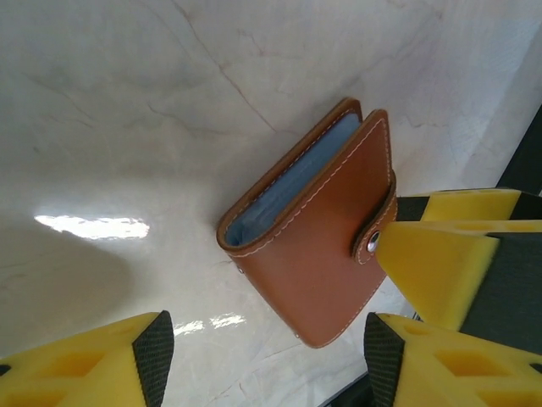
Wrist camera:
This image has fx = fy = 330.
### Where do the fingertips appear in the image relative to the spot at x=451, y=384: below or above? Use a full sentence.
In the image, the fingertips are above the spot at x=451, y=384.

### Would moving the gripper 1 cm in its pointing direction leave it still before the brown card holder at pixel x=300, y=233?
Yep

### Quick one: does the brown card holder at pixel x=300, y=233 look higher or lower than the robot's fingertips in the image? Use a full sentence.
The brown card holder at pixel x=300, y=233 is higher in the image.

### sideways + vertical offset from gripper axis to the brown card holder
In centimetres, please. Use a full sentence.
Getting the TCP in line with the brown card holder takes 1.1 cm to the right and 1.5 cm up.

